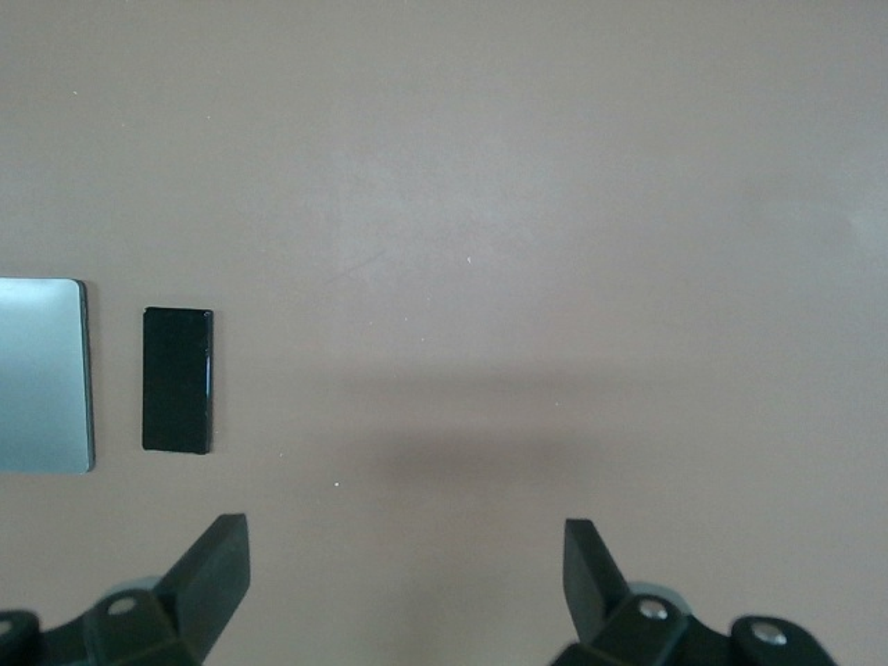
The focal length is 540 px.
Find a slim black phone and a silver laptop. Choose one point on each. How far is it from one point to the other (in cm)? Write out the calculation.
Slim black phone: pixel (176, 360), depth ~ 57.4 cm
Silver laptop: pixel (45, 343), depth ~ 56.9 cm
Gap across the image ~ 14.1 cm
Depth gap = 57.4 - 56.9 = 0.5 cm
Distance = sqrt(gap across the image**2 + depth gap**2) = sqrt(14.1**2 + 0.5**2) = 14.1 cm
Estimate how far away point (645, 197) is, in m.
0.56
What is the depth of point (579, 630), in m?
0.14
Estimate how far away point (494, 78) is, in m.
0.55
